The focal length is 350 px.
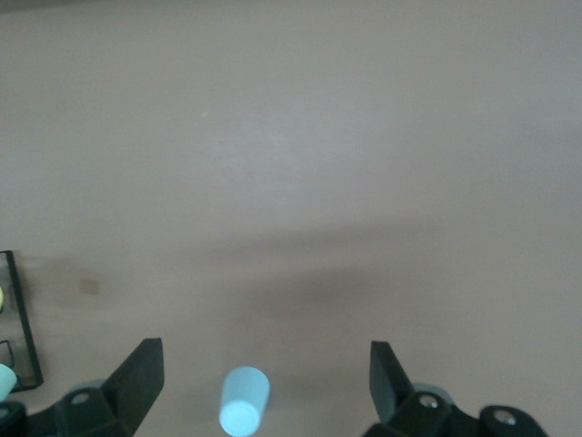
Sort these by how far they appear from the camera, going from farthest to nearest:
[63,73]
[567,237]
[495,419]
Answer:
[567,237]
[63,73]
[495,419]

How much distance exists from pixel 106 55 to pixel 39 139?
0.17m

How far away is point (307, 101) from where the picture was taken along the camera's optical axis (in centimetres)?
53.5

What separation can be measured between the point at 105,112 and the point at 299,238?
354 millimetres

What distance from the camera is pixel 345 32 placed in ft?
1.73

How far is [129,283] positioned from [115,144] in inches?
8.62

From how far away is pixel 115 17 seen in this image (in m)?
0.52

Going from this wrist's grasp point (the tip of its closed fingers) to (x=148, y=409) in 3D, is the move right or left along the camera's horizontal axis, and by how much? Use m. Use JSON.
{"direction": "left", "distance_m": 0.045}

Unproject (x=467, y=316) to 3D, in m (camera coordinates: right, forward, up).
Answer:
(0.287, 0.575, -0.158)

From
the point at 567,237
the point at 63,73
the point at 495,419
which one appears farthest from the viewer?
the point at 567,237

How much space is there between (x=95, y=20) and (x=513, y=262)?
2.455ft

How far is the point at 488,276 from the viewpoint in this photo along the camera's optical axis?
0.57m

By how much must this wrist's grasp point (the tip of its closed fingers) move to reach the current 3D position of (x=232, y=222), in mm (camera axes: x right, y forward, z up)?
(-85, 388, 56)

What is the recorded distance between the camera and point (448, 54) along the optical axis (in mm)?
533

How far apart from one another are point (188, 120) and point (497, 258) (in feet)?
1.76

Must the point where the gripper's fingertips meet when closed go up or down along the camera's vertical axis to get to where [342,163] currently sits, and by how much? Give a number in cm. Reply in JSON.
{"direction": "up", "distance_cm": 14.7}

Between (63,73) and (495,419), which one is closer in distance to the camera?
(495,419)

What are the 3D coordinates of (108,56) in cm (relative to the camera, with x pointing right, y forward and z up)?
(-27.7, 52.4, 24.5)

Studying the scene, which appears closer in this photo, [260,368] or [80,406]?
[80,406]

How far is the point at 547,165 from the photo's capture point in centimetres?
55.2

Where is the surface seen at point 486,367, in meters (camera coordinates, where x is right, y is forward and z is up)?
(0.323, 0.584, -0.247)

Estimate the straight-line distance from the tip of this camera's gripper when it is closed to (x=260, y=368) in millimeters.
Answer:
454

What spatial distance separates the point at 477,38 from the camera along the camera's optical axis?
531 mm

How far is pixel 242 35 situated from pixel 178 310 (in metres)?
0.44

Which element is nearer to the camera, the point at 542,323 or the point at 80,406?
the point at 80,406

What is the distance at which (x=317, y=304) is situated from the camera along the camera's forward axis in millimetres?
568

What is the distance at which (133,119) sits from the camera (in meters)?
0.53
